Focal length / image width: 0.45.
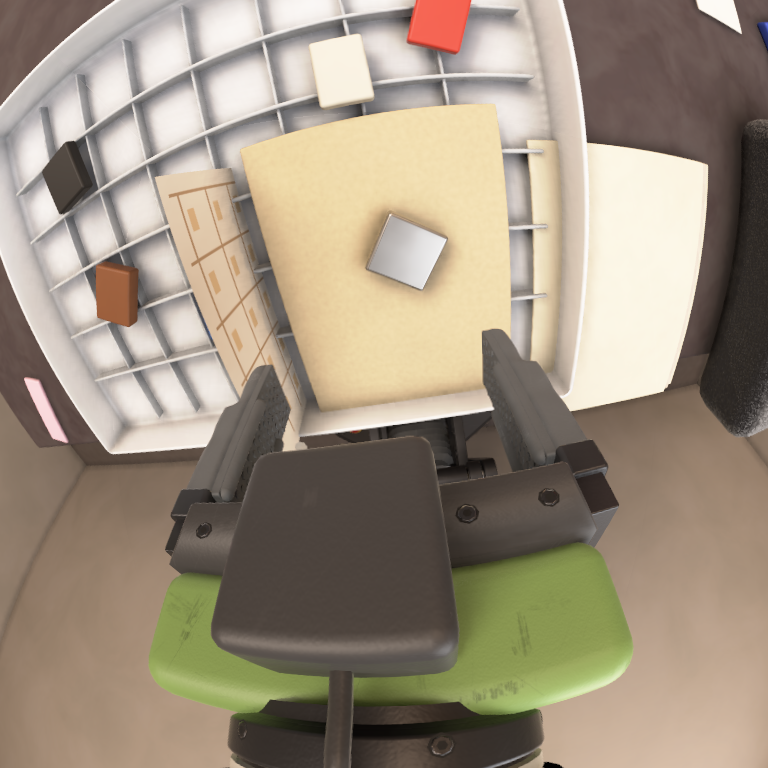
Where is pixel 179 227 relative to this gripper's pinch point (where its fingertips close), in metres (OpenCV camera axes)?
(-0.122, -0.089, 0.011)

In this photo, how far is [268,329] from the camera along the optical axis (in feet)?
0.98

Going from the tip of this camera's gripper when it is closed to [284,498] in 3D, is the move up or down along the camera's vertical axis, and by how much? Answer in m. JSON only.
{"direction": "down", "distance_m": 0.023}

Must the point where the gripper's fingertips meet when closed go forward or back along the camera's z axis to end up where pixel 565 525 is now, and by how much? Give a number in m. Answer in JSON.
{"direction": "back", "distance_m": 0.101}

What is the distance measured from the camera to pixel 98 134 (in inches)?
7.56

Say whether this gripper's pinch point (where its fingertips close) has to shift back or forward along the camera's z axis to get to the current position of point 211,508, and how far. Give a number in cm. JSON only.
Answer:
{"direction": "back", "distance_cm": 8.2}

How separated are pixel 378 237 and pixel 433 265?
0.05m

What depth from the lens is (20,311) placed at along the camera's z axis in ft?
0.96

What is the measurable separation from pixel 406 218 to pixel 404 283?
2.03 inches

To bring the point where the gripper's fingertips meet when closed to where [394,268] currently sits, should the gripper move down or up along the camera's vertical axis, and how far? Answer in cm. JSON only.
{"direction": "up", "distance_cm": 8.3}

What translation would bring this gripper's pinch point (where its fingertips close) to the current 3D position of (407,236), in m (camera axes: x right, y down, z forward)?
(0.019, -0.104, 0.082)

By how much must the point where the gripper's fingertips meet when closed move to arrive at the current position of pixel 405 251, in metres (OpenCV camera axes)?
(0.018, -0.094, 0.089)

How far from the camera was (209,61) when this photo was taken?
0.17 metres

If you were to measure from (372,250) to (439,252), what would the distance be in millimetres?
51

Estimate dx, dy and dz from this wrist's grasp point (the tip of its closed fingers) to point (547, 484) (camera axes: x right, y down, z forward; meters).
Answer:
(0.037, 0.027, -0.092)

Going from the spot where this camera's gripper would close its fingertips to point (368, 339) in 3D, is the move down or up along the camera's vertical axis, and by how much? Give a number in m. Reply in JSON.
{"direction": "up", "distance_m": 0.035}

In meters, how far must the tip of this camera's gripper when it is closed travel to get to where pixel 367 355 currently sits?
0.17

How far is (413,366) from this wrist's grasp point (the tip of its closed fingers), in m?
0.17

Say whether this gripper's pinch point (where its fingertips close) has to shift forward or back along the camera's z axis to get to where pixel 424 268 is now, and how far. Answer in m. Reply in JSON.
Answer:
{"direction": "forward", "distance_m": 0.097}

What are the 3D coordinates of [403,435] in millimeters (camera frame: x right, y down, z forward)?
(46, 120, 802)
